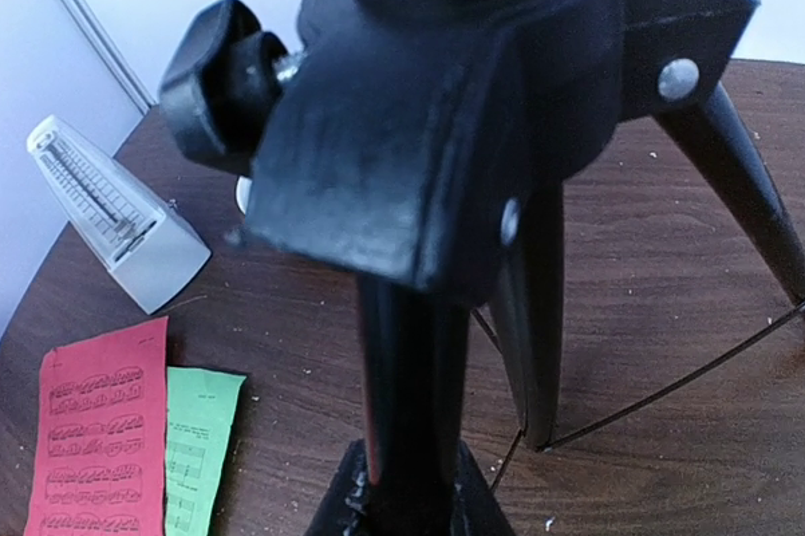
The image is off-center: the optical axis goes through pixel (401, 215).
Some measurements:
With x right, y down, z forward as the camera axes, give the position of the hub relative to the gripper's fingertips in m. 0.007, -0.065, -0.055
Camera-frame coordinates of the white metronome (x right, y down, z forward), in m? -0.262, 0.017, 0.362
